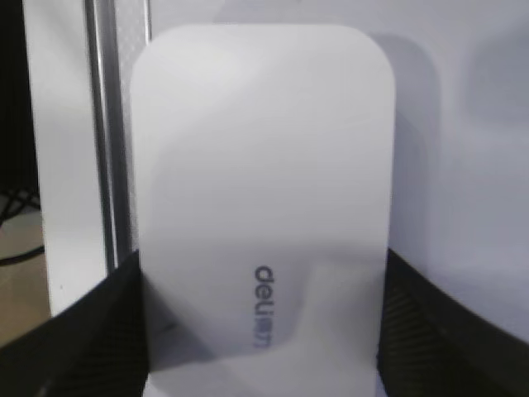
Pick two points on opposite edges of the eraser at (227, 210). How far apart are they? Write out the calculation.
Real size ~ 5.9 cm
Edges: (136, 210), (389, 210)
Size in the image = 389 - 136 = 253 px
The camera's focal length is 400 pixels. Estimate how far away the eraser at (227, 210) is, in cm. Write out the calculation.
Depth = focal length * real size / size in the image = 400 * 5.9 / 253 = 9.3 cm
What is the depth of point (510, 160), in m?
0.136
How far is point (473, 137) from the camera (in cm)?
13.6
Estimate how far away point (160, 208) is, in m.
0.095
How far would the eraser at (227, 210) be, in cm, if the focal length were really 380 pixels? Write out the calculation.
Depth = focal length * real size / size in the image = 380 * 5.9 / 253 = 8.9 cm
